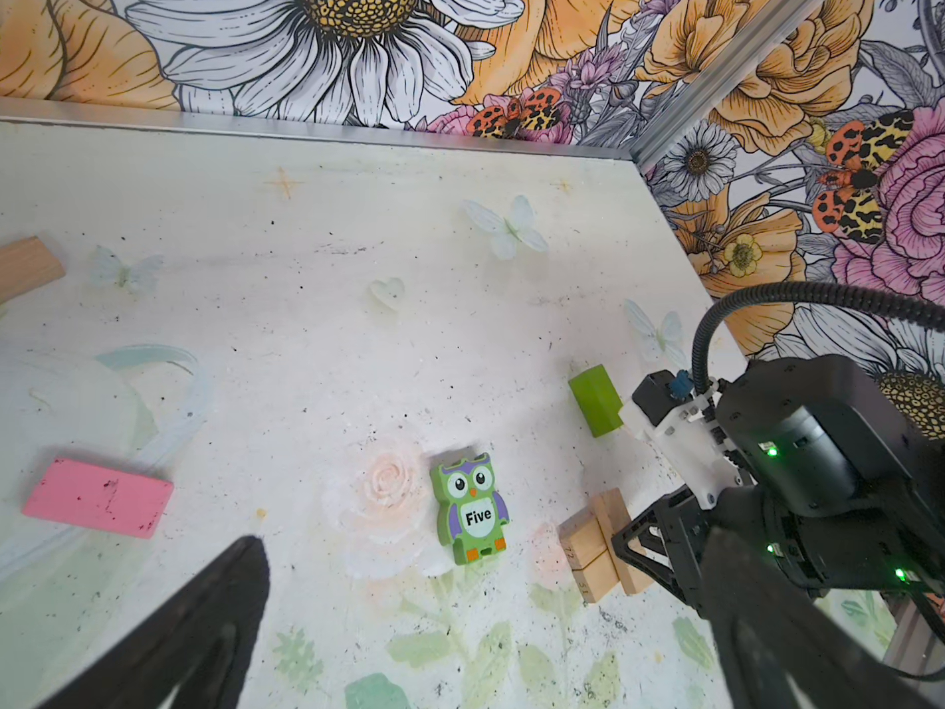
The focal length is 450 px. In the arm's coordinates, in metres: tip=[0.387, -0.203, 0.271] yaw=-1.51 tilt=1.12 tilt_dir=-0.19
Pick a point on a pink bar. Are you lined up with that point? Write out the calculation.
Pink bar: at (86, 495)
Spot straight below the gripper: (297, 610)
Error right in the picture ~ -0.124 m
Error up in the picture ~ 0.049 m
Picture right, in the arm's axes = (cos(yaw), sin(yaw)) = (cos(-1.51), sin(-1.51)) = (0.061, -0.998)
Picture up, in the arm's axes = (-sin(yaw), cos(yaw)) = (0.998, 0.061)
Move = error right * picture right + error up * picture up = -0.124 * (0.061, -0.998) + 0.049 * (0.998, 0.061) = (0.041, 0.127) m
New position = tip + move = (0.387, -0.203) + (0.041, 0.127) = (0.428, -0.076) m
Distance to move = sqrt(0.041**2 + 0.127**2) = 0.133 m
Lined up (within 0.02 m)? 0.133 >= 0.02, so no
